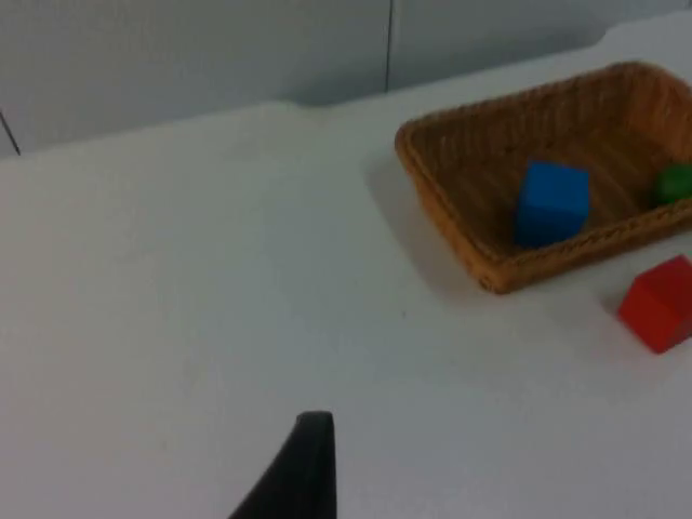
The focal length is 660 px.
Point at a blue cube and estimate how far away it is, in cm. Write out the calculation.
Location: (554, 200)
Edge pixels: (519, 201), (587, 215)
Size in the image = sqrt((587 - 519)^2 + (215 - 201)^2) = 69 px
Actual size ≈ 5.4 cm
Distance from the camera = focal length * actual size / size in the image = 660 * 5.4 / 69 = 51.7 cm
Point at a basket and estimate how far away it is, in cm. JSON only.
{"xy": [616, 121], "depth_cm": 69.2}
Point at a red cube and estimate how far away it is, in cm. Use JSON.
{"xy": [656, 305], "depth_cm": 51.0}
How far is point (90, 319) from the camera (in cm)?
54.8
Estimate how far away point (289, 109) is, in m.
0.730
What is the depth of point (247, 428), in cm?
48.6
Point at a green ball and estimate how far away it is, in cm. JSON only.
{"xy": [674, 183], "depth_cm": 58.3}
